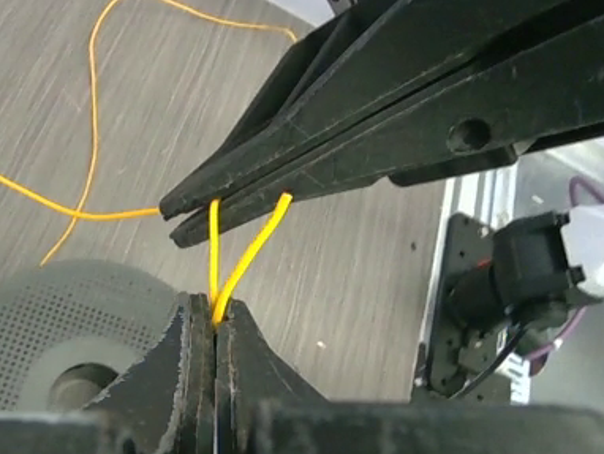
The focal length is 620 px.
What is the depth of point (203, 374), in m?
0.095
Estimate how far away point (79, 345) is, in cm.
41.3
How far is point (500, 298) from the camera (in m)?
0.541
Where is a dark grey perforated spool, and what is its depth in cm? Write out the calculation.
Pixel: (86, 299)
Endpoints: (20, 273), (58, 374)
Span in the image = sqrt((58 - 20)^2 + (374 - 273)^2) = 108 px
True span ≈ 7.2 cm
Depth = focal length * true span / span in the image = 620 * 7.2 / 108 = 41.3 cm
